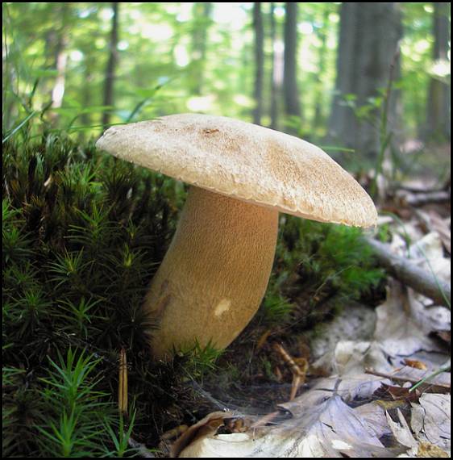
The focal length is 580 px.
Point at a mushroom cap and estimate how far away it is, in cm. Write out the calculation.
Location: (244, 165)
Endpoints: (109, 128), (372, 203)
Size in pixels = sqrt((372 - 109)^2 + (203 - 128)^2) = 273 px
True size ≈ 10.6 cm
Depth = focal length * true size / size in pixels = 580 * 10.6 / 273 = 22.5 cm
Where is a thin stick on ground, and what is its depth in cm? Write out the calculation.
Location: (411, 273)
Endpoints: (364, 239), (450, 300)
Size in pixels = sqrt((450 - 364)^2 + (300 - 239)^2) = 105 px
True size ≈ 6.0 cm
Depth = focal length * true size / size in pixels = 580 * 6.0 / 105 = 33.1 cm
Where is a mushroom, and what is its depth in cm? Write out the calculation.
Location: (230, 215)
Endpoints: (169, 356), (266, 128)
Size in pixels = sqrt((266 - 169)^2 + (356 - 128)^2) = 248 px
True size ≈ 10.5 cm
Depth = focal length * true size / size in pixels = 580 * 10.5 / 248 = 24.6 cm
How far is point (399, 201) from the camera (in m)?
0.490
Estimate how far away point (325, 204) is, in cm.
22.3
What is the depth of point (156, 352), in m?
0.259
